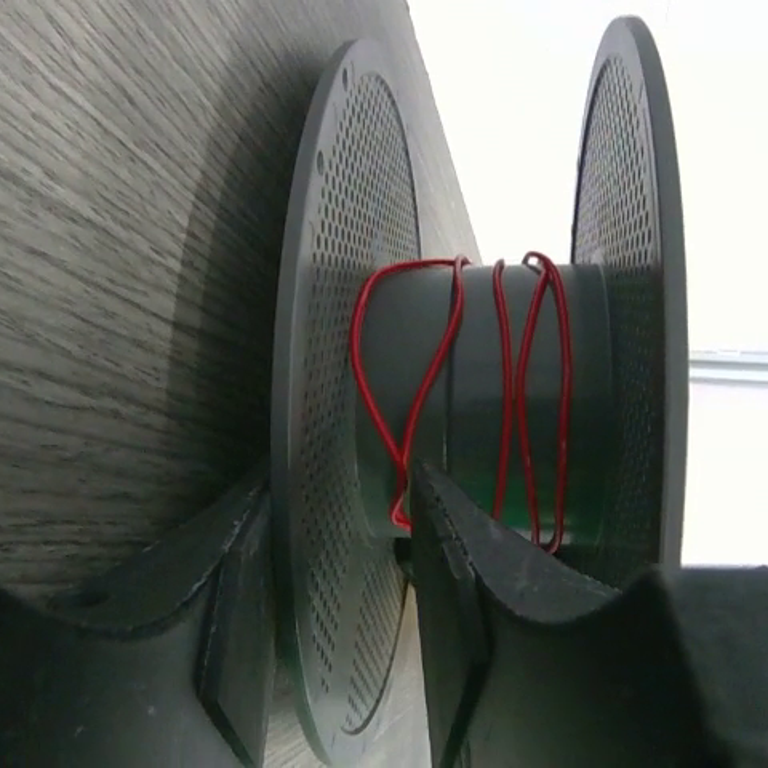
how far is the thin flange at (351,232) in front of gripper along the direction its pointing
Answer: 5.3 centimeters
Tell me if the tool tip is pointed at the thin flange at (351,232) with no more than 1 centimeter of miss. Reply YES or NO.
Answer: NO
